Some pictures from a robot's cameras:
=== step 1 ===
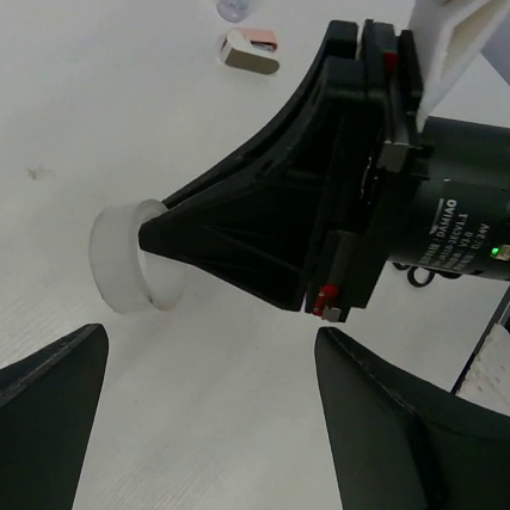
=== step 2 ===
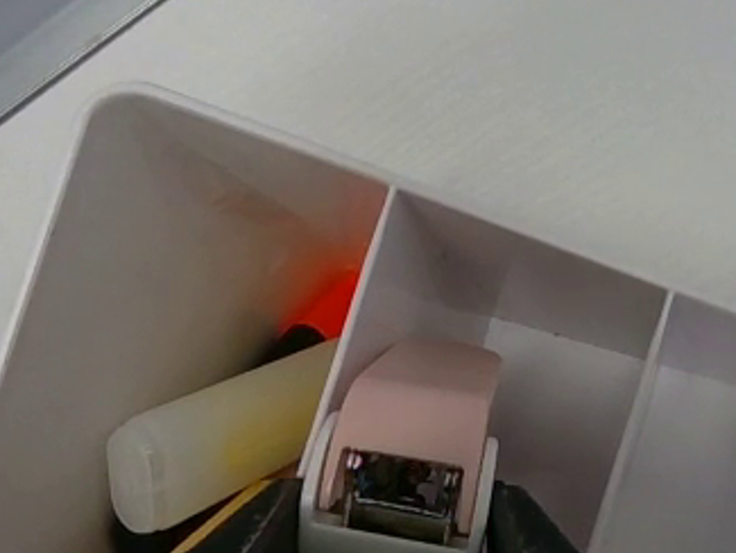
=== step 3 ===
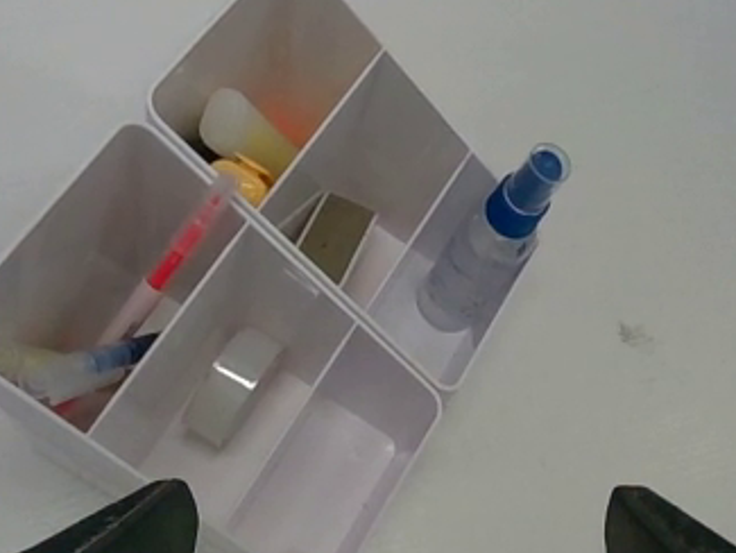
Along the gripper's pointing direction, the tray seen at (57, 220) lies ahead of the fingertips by 13.6 cm.
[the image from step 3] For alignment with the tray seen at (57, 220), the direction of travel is left.
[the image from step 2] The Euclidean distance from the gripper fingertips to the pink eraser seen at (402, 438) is 1.5 cm.
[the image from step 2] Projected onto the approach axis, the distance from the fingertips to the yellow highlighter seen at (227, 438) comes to 2.1 cm.
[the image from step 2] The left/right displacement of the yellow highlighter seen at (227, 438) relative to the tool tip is 3.4 cm left.
